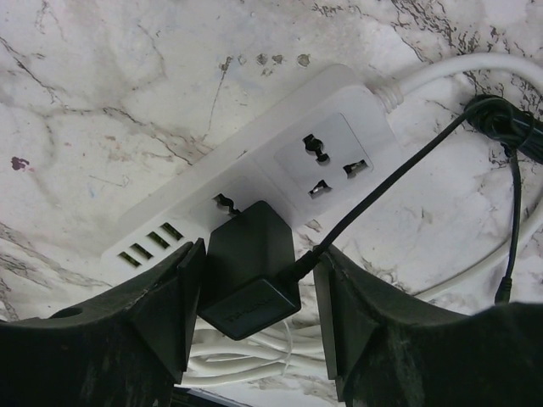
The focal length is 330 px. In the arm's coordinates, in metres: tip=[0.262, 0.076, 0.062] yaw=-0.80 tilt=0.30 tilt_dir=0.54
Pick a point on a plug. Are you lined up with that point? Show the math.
Plug: pixel (246, 297)
Going straight down, the gripper lands at: (261, 249)
Error right in the picture ≈ -0.006 m
Error up in the picture ≈ 0.002 m
Picture right, in the arm's axes = (cos(yaw), sin(yaw)) = (cos(-0.80), sin(-0.80)) = (0.697, -0.717)
Picture up, in the arm's axes = (-sin(yaw), cos(yaw)) = (0.717, 0.697)
Move = error right × picture right + error up × picture up = -0.006 × (0.697, -0.717) + 0.002 × (0.717, 0.697) = (-0.003, 0.006) m
Goal = tip + move = (0.262, 0.076) + (-0.003, 0.006) = (0.259, 0.082) m
Distance to move = √((-0.003)² + 0.006²) = 0.007 m
Lined up (within 0.02 m)? 0.007 < 0.02, so yes
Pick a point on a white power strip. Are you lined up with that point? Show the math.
White power strip: pixel (323, 146)
Going straight down, the gripper lands at: (261, 249)
Error right in the picture ≈ 0.030 m
Error up in the picture ≈ 0.039 m
Picture right, in the arm's axes = (cos(yaw), sin(yaw)) = (cos(-0.80), sin(-0.80)) = (0.697, -0.717)
Picture up, in the arm's axes = (-sin(yaw), cos(yaw)) = (0.717, 0.697)
Move = error right × picture right + error up × picture up = 0.030 × (0.697, -0.717) + 0.039 × (0.717, 0.697) = (0.049, 0.006) m
Goal = tip + move = (0.262, 0.076) + (0.049, 0.006) = (0.311, 0.082) m
Distance to move = √(0.049² + 0.006²) = 0.049 m
Lined up (within 0.02 m)? 0.049 ≥ 0.02, so no
